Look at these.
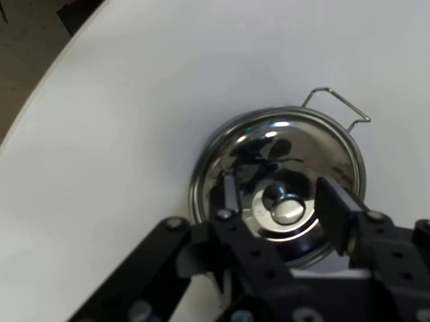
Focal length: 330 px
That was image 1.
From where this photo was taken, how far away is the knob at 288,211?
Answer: roughly 20.2 cm
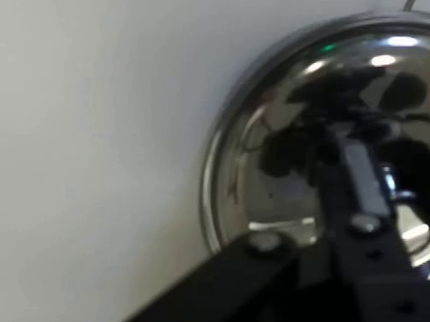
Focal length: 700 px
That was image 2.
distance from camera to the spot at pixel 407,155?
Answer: roughly 17.1 cm
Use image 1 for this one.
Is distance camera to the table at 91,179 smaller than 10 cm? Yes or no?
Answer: no
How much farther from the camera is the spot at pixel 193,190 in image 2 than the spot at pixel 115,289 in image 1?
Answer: 14.7 cm
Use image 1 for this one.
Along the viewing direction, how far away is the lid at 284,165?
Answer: roughly 20.4 cm
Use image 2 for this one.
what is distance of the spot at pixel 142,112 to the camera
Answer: roughly 22.4 cm
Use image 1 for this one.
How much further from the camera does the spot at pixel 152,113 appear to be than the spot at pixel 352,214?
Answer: roughly 7.4 cm
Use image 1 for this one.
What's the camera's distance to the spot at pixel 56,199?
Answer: roughly 21.5 cm
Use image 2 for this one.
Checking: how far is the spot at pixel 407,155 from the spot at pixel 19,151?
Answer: roughly 12.2 cm
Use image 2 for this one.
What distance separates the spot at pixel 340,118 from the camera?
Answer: roughly 18.6 cm
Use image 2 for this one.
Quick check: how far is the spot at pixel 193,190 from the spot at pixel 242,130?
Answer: roughly 5.0 cm
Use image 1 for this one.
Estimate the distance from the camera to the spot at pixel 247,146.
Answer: roughly 20.2 cm
